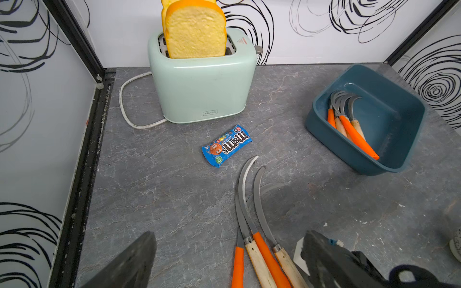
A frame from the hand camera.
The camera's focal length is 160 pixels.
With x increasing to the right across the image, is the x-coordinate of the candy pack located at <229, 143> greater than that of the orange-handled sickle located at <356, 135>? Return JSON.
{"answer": "no"}

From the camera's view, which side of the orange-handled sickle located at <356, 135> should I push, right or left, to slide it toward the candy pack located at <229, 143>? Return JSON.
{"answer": "right"}

